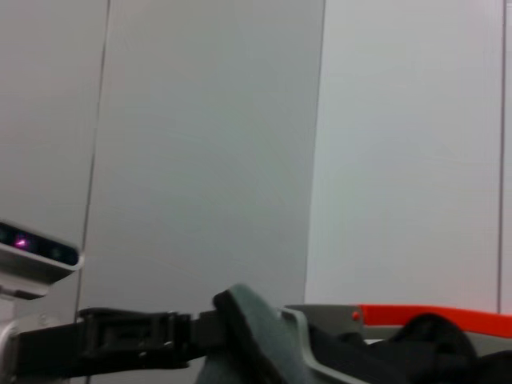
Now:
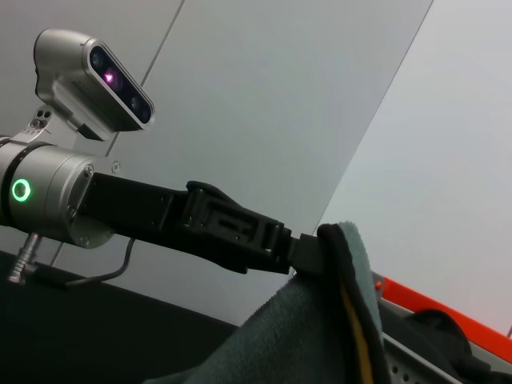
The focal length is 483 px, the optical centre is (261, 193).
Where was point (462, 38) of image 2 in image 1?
[358, 49]
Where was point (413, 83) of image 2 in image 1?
[335, 105]
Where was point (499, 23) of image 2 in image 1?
[382, 24]
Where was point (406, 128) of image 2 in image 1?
[345, 146]
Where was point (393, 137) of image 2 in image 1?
[338, 158]
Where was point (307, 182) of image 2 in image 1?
[281, 230]
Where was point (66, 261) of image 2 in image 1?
out of view
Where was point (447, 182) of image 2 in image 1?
[396, 180]
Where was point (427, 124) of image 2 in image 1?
[360, 135]
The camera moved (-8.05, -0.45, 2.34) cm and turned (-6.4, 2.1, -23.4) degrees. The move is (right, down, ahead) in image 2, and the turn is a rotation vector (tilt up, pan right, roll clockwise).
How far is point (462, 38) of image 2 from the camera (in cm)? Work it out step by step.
Same point in image 1: (358, 49)
Lens distortion: small
Corrected for the turn = (358, 49) rotated by (6.4, -2.1, 23.4) degrees = (405, 40)
Shift in x = 405 - 462 = -57 px
Pixels from centre = 405 - 261 = 144 px
Depth = (focal length * move right - pixels from centre * move ahead) / shift = (483 * (-8.05) - 144 * 2.34) / (-57) = (-3888.15 - 336.96) / (-57) = -4225.11 / (-57) = 74.1 cm
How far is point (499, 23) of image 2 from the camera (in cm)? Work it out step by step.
Same point in image 1: (382, 24)
Lens distortion: small
Corrected for the turn = (382, 24) rotated by (6.4, -2.1, 23.4) degrees = (438, 26)
Shift in x = 438 - 499 = -61 px
Pixels from centre = 438 - 261 = 177 px
Depth = (focal length * move right - pixels from centre * move ahead) / shift = (483 * (-8.05) - 177 * 2.34) / (-61) = (-3888.15 - 414.18) / (-61) = -4302.33 / (-61) = 70.5 cm
